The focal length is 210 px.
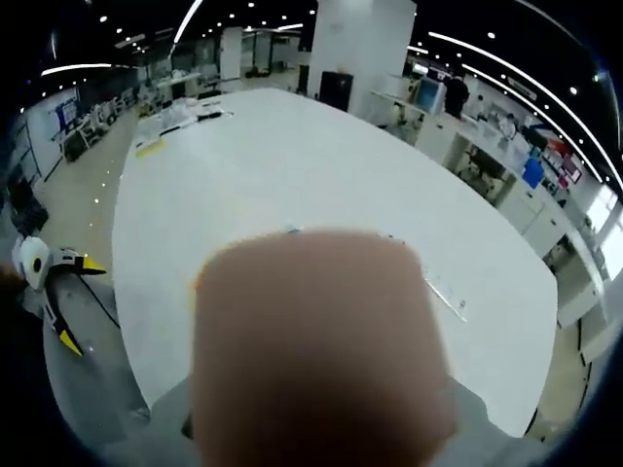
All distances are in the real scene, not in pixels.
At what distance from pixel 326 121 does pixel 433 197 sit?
0.63 meters

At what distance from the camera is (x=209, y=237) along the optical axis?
0.39 m

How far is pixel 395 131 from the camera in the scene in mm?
2462

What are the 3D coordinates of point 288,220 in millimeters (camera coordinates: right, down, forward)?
(-60, -19, 442)

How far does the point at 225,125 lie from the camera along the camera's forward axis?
77.9 cm

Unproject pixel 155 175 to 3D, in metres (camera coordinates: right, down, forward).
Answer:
(-0.524, -0.174, 0.505)

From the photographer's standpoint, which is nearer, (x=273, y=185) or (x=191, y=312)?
(x=191, y=312)

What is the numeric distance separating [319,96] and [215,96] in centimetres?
163.5

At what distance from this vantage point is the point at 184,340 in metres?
0.24

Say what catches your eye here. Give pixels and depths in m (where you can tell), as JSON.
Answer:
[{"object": "blurred tan blob", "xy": [316, 350]}, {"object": "table", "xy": [293, 175], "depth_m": 0.555}]

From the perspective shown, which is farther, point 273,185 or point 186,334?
point 273,185

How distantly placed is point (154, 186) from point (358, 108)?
2.71 metres

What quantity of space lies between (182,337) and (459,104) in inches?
185.78

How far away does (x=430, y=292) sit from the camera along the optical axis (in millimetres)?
358

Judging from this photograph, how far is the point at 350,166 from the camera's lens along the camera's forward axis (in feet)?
2.05

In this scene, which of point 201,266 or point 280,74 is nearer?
point 201,266

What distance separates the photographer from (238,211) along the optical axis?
1.451ft

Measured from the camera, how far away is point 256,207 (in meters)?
0.46
